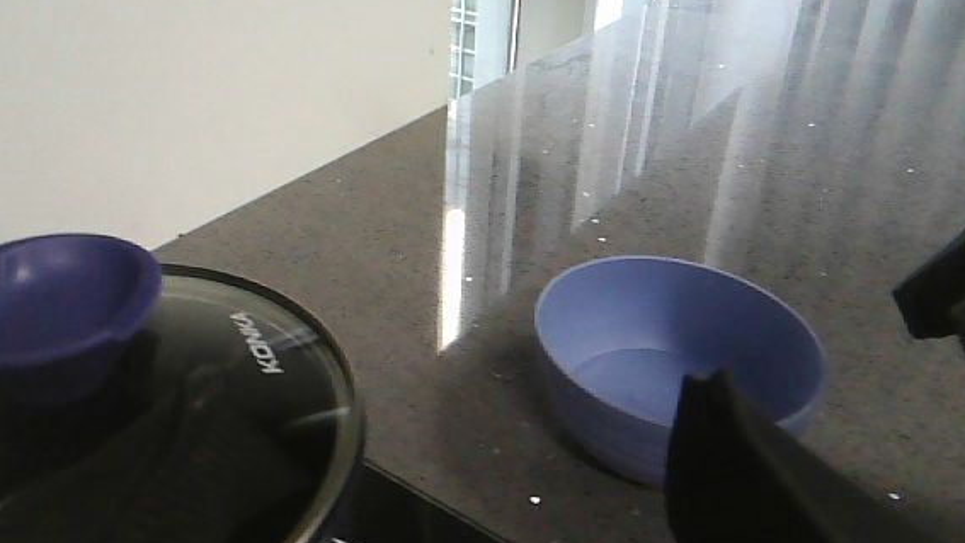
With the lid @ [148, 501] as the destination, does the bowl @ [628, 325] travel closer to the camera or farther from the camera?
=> closer
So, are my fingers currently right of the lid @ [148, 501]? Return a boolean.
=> true
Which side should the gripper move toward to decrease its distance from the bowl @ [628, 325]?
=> right
